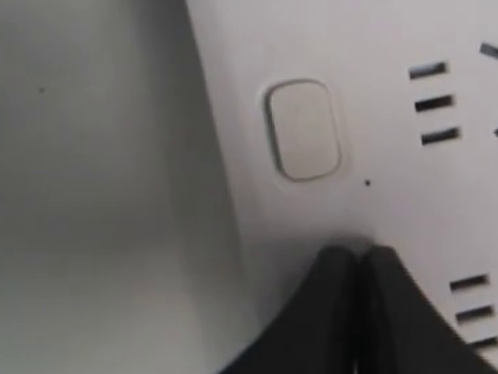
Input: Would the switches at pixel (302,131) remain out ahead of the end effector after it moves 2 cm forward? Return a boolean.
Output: False
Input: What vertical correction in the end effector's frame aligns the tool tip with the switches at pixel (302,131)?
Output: Up 3.5 cm
